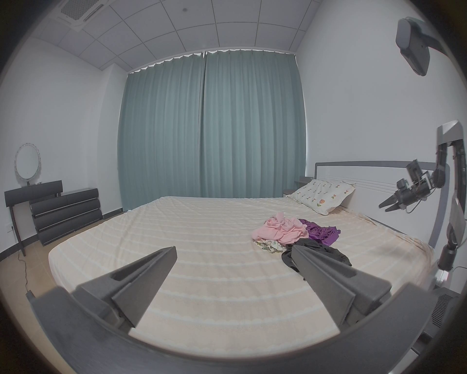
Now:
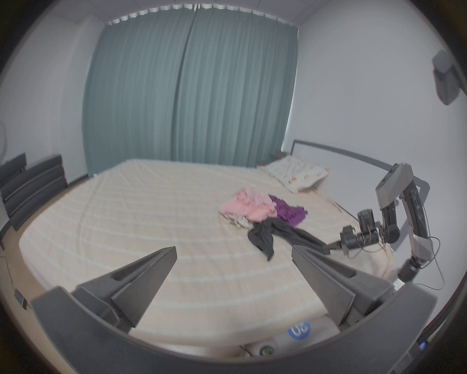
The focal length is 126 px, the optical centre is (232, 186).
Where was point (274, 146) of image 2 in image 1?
[297, 174]
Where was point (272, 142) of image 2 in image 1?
[294, 170]
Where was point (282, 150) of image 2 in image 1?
[306, 175]
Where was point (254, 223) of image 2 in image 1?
[286, 245]
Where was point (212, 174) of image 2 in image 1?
[241, 207]
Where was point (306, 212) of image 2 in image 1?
[339, 232]
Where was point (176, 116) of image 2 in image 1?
[203, 156]
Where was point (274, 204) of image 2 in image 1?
[305, 226]
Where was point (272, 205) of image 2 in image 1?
[303, 227]
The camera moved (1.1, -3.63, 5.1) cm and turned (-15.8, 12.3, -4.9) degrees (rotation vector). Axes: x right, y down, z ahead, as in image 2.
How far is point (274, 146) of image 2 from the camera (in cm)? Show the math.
In image 1: (297, 174)
Lens distortion: too large to triangulate
Depth ≈ 185.9 cm
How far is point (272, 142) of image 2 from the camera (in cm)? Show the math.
In image 1: (294, 170)
Lens distortion: small
With the camera's turn undone = (294, 170) rotated by (15.8, -12.3, 4.9) degrees = (269, 140)
Parallax in x = 269 − 272 = -3 px, too small to triangulate
Depth ≈ 182.6 cm
